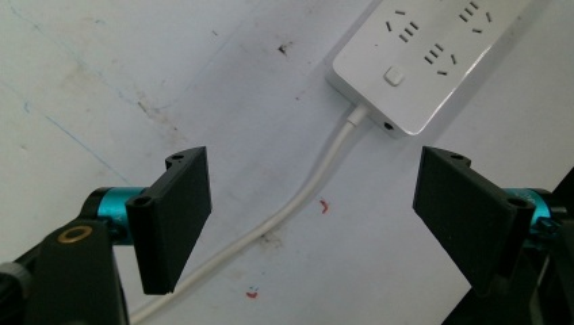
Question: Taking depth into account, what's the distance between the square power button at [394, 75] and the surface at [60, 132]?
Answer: 268 millimetres.

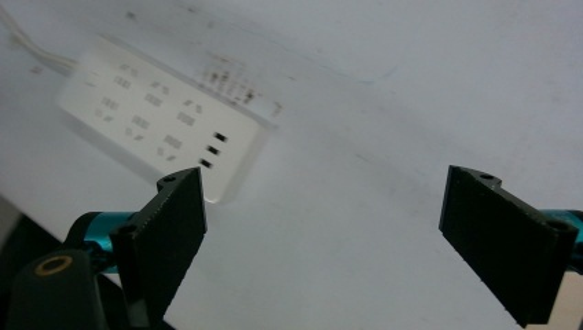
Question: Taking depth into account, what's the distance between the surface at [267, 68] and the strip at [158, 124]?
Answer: 120 millimetres.

